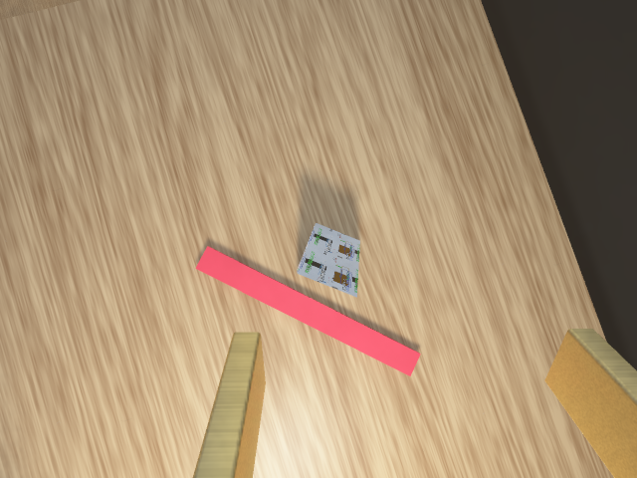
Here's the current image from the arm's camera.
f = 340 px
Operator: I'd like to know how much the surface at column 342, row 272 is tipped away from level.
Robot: 58 deg
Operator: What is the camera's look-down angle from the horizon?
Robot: 84 deg
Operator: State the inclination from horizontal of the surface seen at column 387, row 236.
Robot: 0 deg
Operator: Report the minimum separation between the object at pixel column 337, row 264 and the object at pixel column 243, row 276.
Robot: 2.2 centimeters
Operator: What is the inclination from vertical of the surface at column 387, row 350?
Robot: 90 deg
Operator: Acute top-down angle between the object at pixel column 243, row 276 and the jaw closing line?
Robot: 27 deg
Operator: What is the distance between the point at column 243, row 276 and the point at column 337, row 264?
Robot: 12.5 centimeters
